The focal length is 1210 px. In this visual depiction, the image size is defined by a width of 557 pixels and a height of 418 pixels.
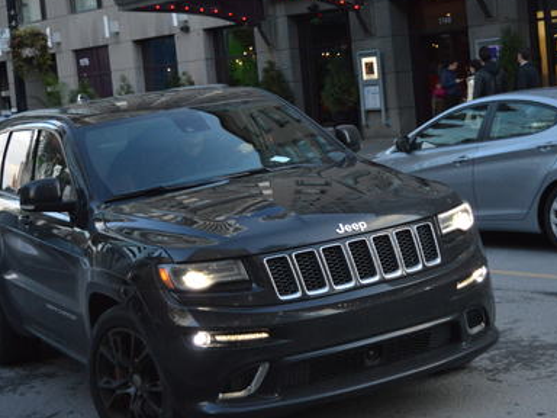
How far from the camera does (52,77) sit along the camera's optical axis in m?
39.1

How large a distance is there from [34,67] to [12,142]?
27.8 meters

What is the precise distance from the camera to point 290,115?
7.40 meters

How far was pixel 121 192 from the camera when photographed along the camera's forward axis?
256 inches

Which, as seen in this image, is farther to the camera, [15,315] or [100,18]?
[100,18]

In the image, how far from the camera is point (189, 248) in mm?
5425

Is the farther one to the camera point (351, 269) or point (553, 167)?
point (553, 167)

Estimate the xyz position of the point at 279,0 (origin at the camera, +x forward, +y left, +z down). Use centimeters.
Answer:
(3110, -2, -537)

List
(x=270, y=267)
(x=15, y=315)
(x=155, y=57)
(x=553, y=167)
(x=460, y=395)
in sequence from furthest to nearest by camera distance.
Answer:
1. (x=155, y=57)
2. (x=553, y=167)
3. (x=15, y=315)
4. (x=460, y=395)
5. (x=270, y=267)

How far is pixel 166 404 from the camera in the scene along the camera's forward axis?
18.1ft

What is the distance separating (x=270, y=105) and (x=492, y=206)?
4680mm

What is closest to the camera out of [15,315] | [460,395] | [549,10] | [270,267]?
[270,267]

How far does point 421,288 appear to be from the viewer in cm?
557

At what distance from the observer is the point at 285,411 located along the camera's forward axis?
537cm

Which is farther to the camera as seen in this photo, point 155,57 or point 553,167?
point 155,57

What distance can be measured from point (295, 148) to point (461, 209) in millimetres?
1300

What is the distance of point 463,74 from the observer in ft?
89.3

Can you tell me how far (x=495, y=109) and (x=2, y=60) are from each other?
36.7 m

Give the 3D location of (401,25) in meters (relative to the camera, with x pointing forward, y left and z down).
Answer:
(28.18, -2.88, -4.31)

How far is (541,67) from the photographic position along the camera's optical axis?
25.1 meters

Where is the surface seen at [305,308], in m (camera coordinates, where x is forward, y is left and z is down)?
(5.32, -0.12, 0.44)

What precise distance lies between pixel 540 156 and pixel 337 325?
614 cm

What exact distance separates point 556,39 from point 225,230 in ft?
67.2
